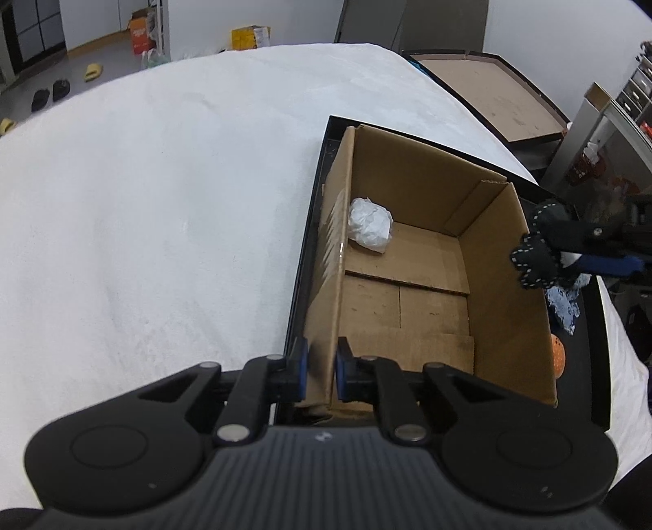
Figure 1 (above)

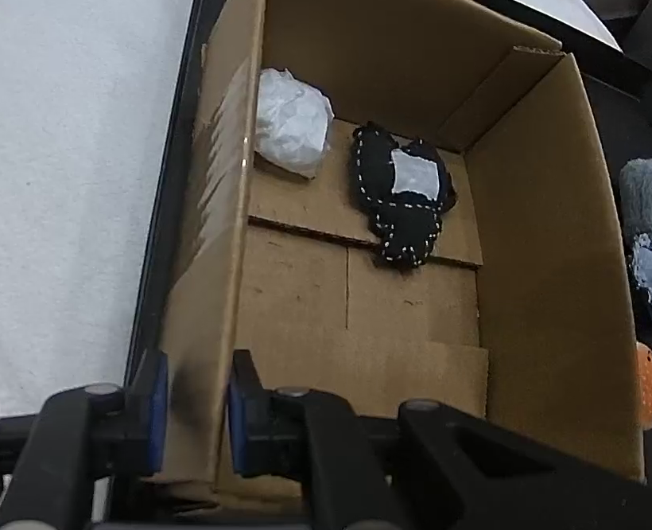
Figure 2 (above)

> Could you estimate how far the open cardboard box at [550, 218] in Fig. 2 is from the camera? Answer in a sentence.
I'd estimate 24.9 cm.
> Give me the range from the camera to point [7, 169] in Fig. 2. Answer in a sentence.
It's about 23.0 cm away.
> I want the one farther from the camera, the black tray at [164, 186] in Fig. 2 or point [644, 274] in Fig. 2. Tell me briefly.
point [644, 274] in Fig. 2
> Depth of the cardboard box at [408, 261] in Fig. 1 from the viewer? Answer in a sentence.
That's 26.7 cm.
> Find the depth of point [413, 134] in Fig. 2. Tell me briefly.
Approximately 30.1 cm.
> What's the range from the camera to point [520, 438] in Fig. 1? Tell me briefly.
4.9 cm, roughly.
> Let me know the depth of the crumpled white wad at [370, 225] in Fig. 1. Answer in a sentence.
The camera is 24.5 cm from the crumpled white wad at [370, 225] in Fig. 1.
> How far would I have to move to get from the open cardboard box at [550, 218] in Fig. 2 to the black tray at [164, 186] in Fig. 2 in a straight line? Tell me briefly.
Best guess: 16.7 cm.
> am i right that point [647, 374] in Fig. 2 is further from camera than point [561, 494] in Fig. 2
Yes.
